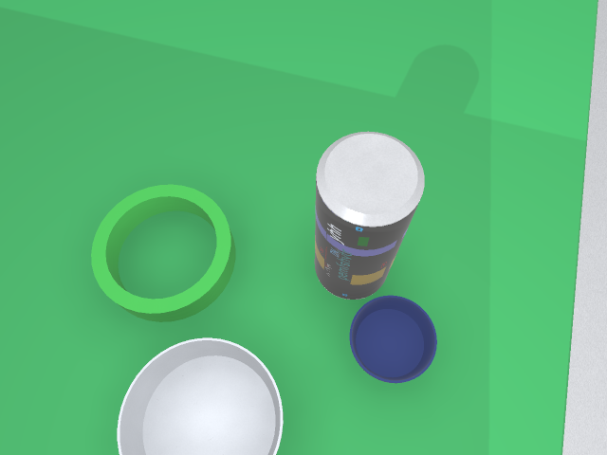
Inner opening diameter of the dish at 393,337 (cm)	5.3 cm
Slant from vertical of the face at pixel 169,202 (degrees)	0°
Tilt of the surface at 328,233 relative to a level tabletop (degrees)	90°
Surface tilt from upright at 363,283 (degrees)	0°
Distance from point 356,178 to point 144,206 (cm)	18.9 cm
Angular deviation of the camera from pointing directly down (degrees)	24°
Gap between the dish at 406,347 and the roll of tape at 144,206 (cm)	9.2 cm
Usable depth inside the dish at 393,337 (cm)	1.5 cm
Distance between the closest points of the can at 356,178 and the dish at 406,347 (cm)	0.6 cm
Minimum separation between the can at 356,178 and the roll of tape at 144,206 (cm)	5.8 cm
